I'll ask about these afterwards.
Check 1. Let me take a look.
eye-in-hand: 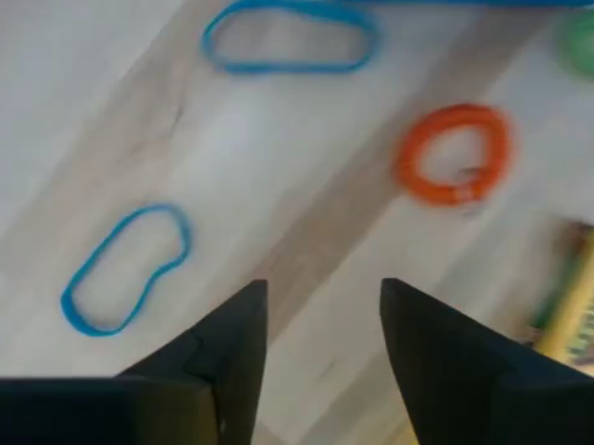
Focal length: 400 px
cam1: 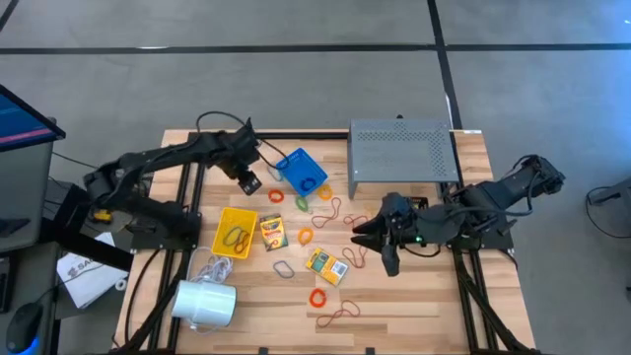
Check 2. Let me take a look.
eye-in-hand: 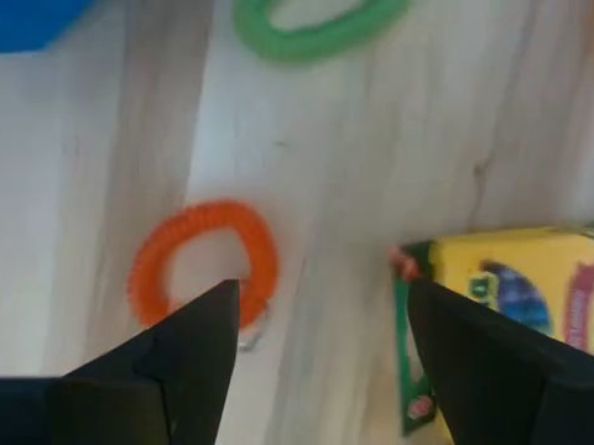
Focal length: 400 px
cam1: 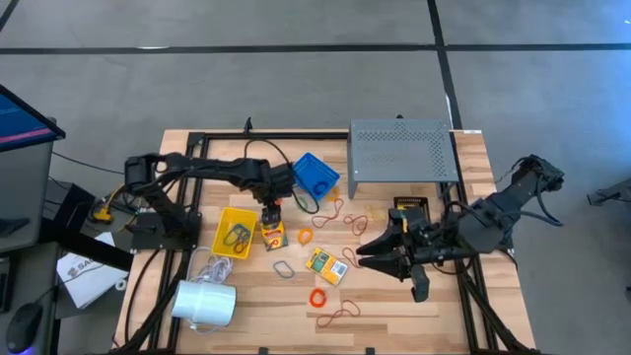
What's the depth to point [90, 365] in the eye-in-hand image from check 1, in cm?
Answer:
19.0 centimeters
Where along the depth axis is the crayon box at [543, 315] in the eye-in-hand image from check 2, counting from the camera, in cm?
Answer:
13.3 centimeters
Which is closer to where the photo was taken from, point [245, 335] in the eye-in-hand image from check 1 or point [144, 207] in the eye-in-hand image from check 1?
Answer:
Point [245, 335] in the eye-in-hand image from check 1
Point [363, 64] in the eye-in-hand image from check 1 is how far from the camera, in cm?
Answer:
18.3 centimeters
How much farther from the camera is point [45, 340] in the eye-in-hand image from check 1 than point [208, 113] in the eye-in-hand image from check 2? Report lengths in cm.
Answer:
5.6 centimeters
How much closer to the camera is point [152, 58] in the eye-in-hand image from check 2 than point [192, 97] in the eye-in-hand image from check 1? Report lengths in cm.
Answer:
5.2 centimeters
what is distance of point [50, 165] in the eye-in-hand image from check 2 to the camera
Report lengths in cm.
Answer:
13.4 centimeters
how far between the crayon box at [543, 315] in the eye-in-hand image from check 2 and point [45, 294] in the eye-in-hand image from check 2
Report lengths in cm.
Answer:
17.3 centimeters
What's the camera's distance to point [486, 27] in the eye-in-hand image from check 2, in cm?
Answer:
12.6 centimeters
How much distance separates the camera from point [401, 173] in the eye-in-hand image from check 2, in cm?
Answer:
13.4 centimeters
